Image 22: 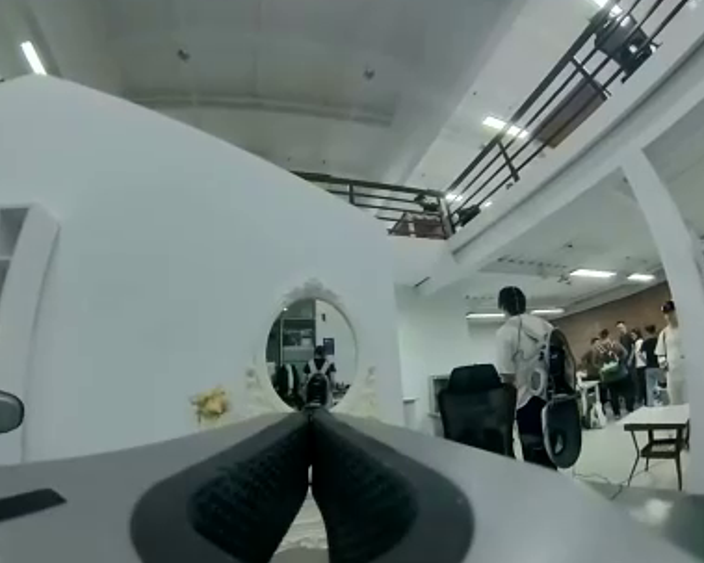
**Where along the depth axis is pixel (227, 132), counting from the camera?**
5.35 m

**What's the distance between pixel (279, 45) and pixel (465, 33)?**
2.98 m

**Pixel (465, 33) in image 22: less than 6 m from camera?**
yes

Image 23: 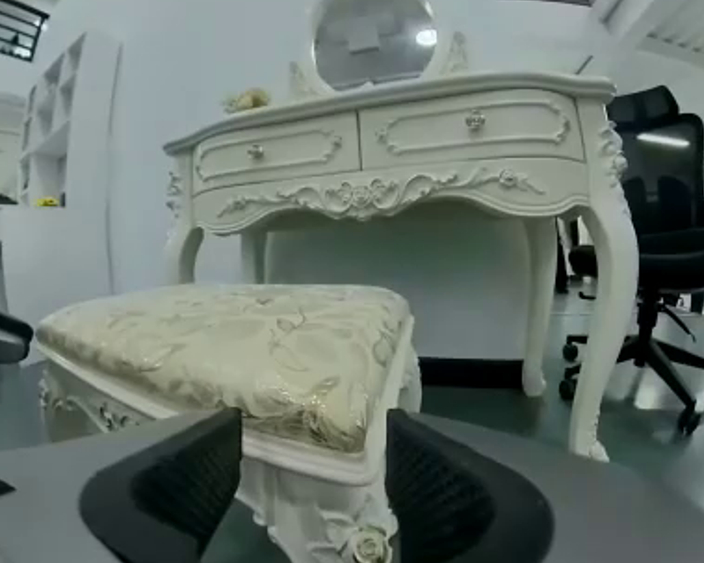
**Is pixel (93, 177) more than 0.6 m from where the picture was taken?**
yes

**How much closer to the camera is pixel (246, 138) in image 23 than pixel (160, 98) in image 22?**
3.68 m

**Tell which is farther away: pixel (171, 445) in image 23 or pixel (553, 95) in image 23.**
pixel (553, 95) in image 23

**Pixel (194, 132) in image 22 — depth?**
1.62 m

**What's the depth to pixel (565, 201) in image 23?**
0.41 m

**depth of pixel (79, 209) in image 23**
1.11 m

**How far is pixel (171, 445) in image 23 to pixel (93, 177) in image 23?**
1.91 m

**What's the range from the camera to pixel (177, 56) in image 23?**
1.02 m

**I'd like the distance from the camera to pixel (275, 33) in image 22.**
3.56 m

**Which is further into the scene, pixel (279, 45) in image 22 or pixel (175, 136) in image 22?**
pixel (279, 45) in image 22

